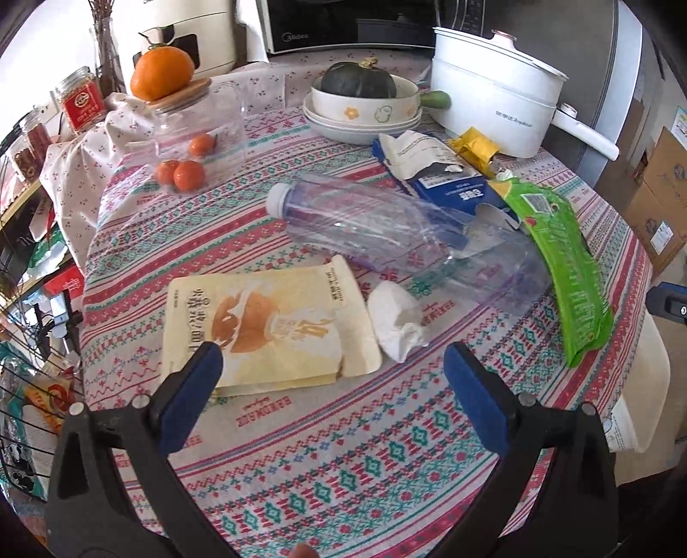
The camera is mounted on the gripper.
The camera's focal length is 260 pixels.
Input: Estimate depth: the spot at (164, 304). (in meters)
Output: 0.197
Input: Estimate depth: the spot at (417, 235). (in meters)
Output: 0.167
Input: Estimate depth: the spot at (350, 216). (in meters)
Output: 0.183
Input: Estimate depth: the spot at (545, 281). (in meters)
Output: 0.146
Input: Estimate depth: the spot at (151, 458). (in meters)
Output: 0.042
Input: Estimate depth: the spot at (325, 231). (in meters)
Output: 0.191
